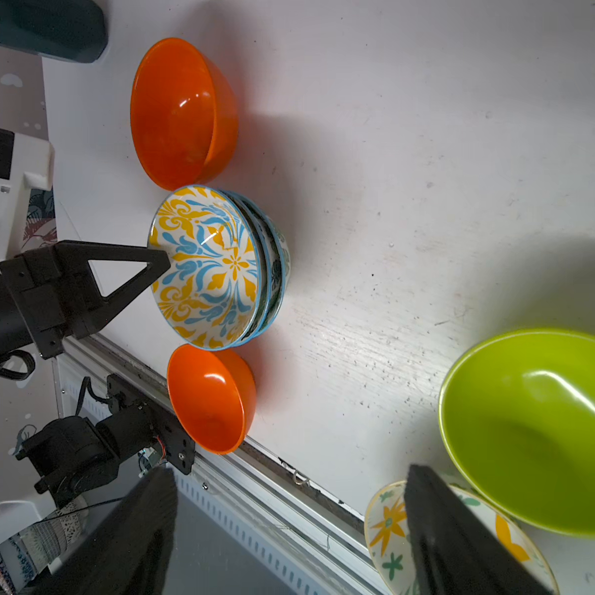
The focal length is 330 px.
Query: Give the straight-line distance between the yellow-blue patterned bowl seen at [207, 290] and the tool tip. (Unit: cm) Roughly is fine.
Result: Roughly 22 centimetres.
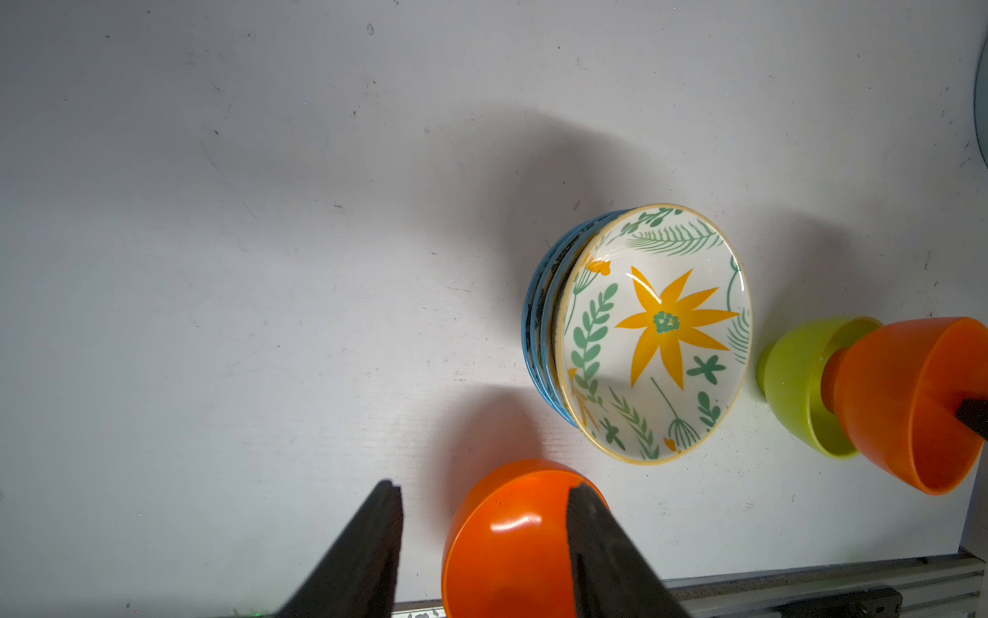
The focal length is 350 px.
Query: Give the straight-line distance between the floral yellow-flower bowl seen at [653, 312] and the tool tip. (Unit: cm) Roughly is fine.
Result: Roughly 17 centimetres.
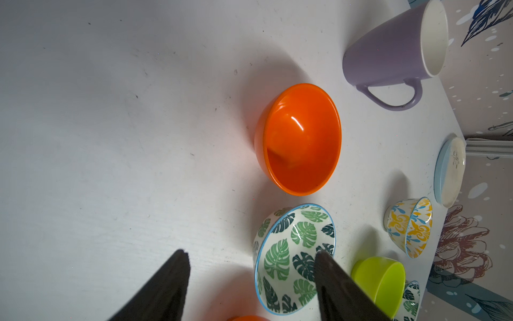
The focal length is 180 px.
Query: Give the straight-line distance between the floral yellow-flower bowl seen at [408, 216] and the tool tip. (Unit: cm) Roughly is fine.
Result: Roughly 39 centimetres.
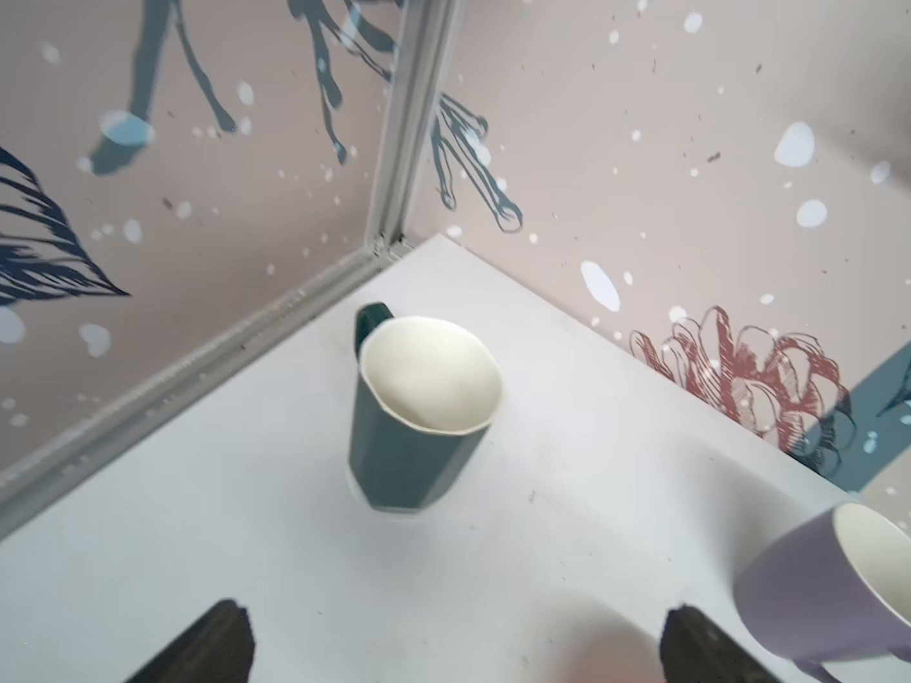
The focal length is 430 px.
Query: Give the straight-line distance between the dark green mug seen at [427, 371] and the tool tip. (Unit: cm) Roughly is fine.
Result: Roughly 20 centimetres.
